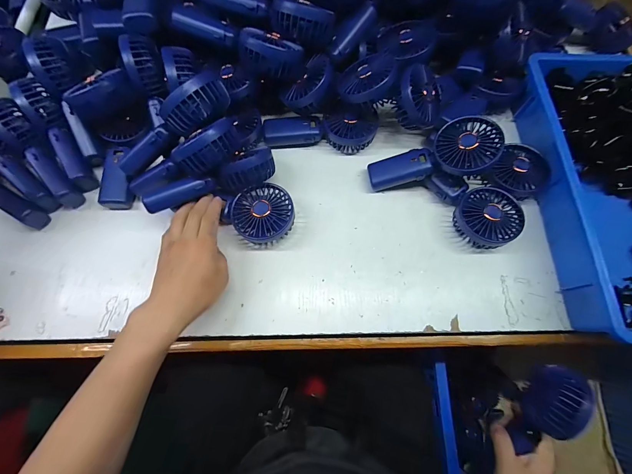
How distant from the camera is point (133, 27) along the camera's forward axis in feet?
1.311

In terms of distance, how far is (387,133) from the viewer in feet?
1.668

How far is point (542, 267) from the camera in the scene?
1.416 feet

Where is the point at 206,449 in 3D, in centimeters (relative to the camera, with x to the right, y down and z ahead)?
(-18.0, 35.1, 48.5)

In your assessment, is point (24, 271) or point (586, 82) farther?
point (586, 82)

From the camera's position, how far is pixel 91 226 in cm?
44.4

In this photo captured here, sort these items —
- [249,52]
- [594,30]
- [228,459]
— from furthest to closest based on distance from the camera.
1. [594,30]
2. [228,459]
3. [249,52]

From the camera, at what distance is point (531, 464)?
0.390 metres

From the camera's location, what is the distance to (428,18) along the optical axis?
473mm

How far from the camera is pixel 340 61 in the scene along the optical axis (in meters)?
0.448

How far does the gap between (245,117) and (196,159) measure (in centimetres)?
13.7

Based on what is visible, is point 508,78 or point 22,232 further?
point 508,78

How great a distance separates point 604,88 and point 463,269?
361 millimetres

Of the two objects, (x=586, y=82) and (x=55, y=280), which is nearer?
(x=55, y=280)

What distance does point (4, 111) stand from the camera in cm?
41.4

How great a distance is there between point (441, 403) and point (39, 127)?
0.804m

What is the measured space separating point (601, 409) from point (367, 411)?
99.9cm

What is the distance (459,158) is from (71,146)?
0.573 m

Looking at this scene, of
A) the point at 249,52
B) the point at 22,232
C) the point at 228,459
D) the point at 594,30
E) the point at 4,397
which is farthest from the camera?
the point at 4,397

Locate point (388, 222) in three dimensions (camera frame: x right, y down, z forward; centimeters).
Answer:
(11.1, -2.2, 45.2)

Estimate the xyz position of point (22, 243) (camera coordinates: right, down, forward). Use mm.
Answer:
(-435, 10, 435)

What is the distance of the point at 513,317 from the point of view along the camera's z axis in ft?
1.337

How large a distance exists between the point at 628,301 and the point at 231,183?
0.583 metres
